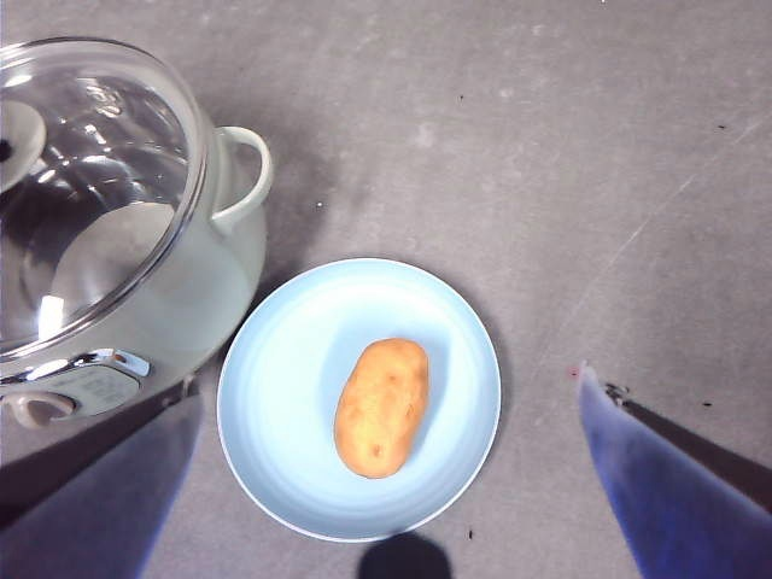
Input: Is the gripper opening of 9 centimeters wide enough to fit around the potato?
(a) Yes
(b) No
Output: (a) Yes
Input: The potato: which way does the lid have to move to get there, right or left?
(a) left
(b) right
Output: (b) right
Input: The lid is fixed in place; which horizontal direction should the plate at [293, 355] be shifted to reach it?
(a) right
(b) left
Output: (b) left
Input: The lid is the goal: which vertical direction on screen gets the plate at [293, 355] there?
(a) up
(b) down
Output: (a) up
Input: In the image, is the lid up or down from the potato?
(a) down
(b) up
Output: (b) up
